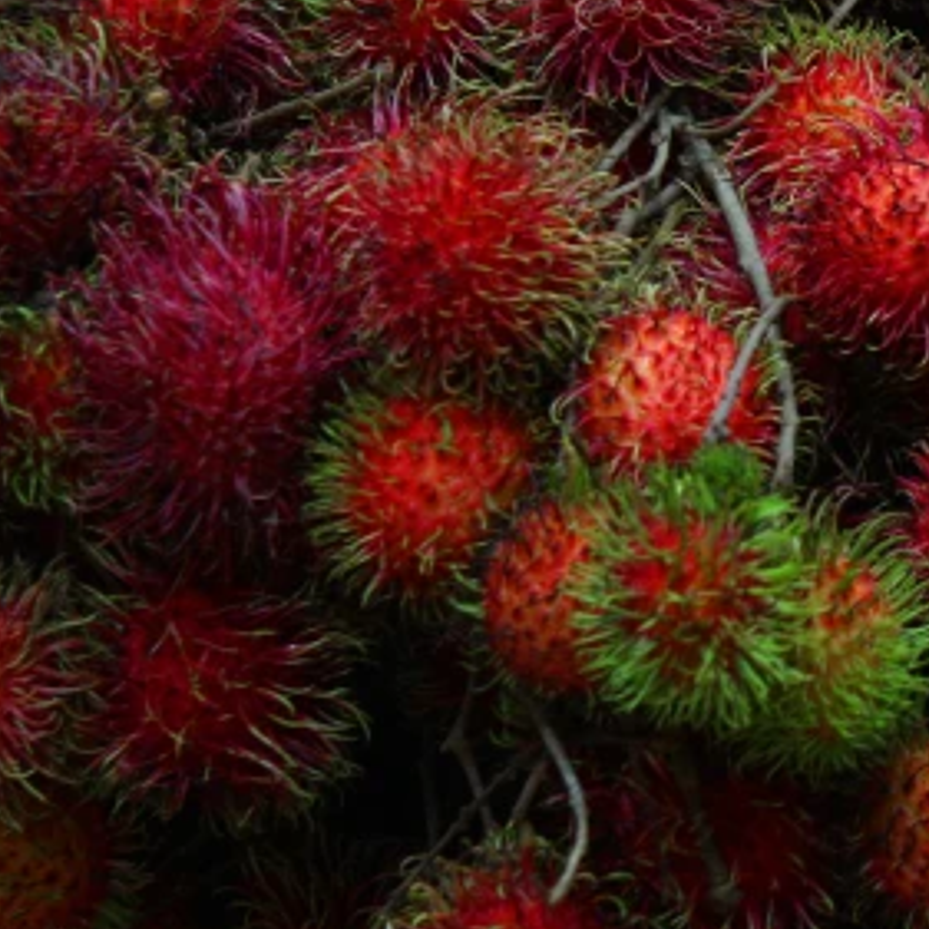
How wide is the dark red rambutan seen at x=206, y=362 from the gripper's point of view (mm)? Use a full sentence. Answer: The physical width of the dark red rambutan seen at x=206, y=362 comes out to 47mm.
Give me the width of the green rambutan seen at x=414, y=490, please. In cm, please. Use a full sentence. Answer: The real width of the green rambutan seen at x=414, y=490 is roughly 4.1cm.
